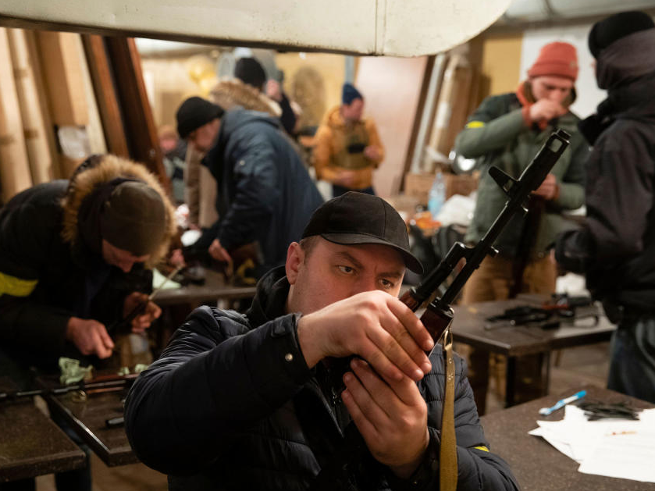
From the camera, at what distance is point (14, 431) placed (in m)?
2.07

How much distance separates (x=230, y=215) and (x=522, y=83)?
6.22ft

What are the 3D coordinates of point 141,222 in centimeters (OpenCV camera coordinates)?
(-68, -9, 260)

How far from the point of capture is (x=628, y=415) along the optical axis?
2172 mm

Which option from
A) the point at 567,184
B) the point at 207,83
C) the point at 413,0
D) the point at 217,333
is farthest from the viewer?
the point at 207,83

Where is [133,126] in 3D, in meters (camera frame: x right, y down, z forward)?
(-1.51, -0.92, 5.54)

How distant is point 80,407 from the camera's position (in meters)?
2.33

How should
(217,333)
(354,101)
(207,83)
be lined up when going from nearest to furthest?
(217,333), (354,101), (207,83)

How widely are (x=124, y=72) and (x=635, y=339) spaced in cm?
412

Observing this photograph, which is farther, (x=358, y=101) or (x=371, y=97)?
(x=371, y=97)

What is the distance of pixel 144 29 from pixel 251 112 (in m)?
3.25

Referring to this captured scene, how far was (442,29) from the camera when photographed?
128 centimetres

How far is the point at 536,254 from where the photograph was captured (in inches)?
162

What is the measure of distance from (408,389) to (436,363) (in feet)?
1.49

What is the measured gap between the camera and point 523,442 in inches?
79.4

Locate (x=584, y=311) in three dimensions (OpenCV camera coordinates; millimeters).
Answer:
(1251, 320, 3452)

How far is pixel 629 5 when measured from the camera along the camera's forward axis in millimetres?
6412

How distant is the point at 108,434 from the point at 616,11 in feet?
20.6

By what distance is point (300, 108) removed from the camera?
1050cm

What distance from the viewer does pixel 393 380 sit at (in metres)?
1.14

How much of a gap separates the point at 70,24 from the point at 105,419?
1.49 m

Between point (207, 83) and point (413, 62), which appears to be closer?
point (413, 62)
